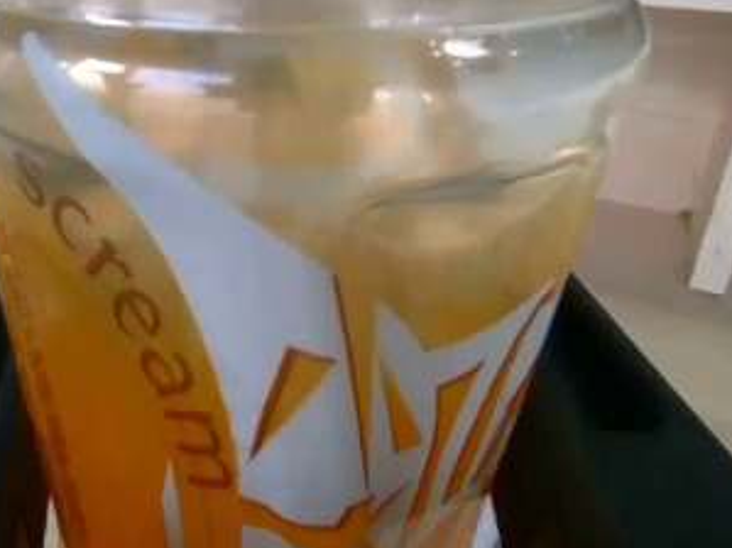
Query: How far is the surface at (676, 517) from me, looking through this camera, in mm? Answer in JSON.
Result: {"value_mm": 79}
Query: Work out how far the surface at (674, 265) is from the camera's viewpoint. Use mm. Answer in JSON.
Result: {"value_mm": 526}
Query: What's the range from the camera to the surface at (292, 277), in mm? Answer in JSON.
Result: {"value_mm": 65}
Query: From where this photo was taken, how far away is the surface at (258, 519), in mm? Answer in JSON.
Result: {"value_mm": 78}
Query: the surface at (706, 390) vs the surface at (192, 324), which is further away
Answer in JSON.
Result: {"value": "surface at (706, 390)"}
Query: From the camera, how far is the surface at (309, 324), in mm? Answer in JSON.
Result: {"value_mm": 67}
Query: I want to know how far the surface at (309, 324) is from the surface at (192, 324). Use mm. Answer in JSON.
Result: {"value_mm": 10}
